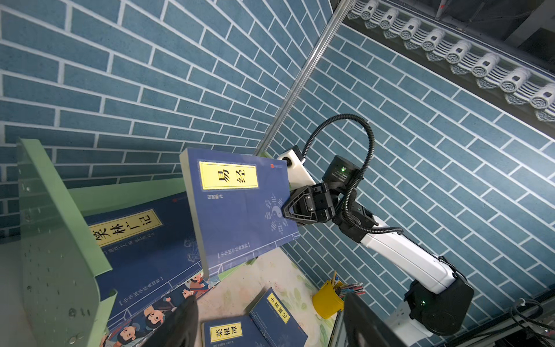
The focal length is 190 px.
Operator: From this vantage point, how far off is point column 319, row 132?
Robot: 81.9cm
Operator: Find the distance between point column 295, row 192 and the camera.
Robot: 34.5cm
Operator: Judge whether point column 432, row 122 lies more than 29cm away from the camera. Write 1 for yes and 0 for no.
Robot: 1
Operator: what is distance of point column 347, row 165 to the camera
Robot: 38.0cm
